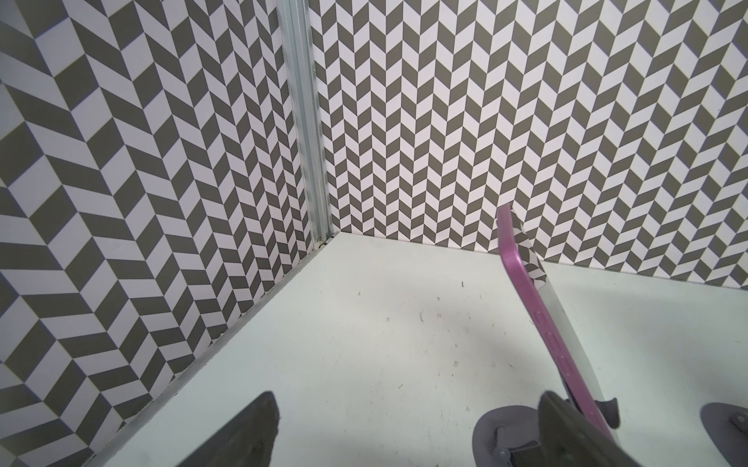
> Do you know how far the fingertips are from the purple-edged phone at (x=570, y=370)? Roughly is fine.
3 in
